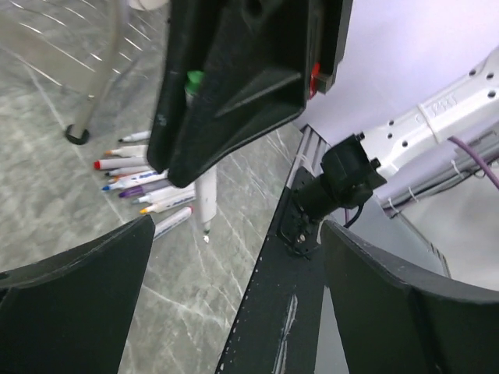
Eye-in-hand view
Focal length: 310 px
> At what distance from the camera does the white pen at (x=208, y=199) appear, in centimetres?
18.2 cm
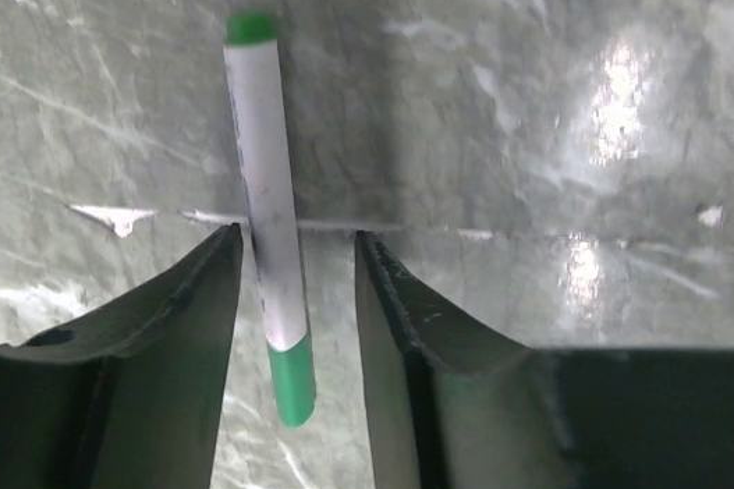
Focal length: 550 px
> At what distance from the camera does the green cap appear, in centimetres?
15.6 cm
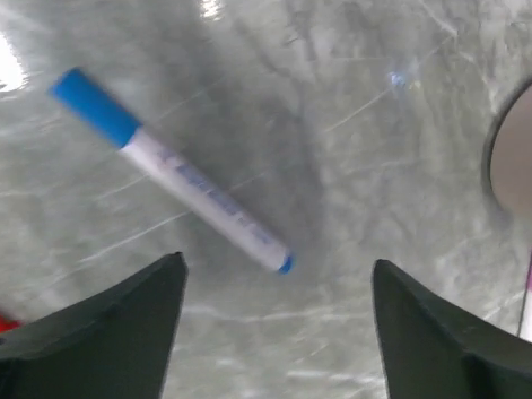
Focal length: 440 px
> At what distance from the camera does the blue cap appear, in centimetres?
15.8 cm
